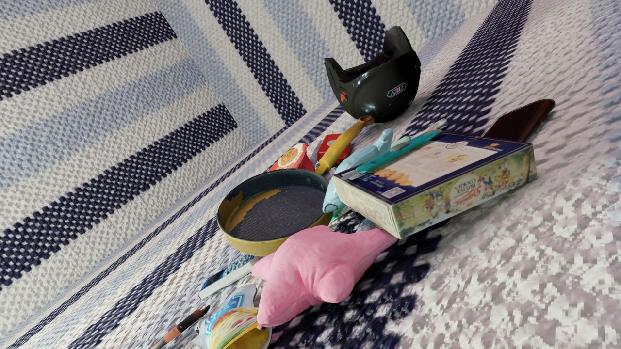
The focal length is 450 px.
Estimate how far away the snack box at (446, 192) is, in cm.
54.9
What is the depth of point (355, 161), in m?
0.667
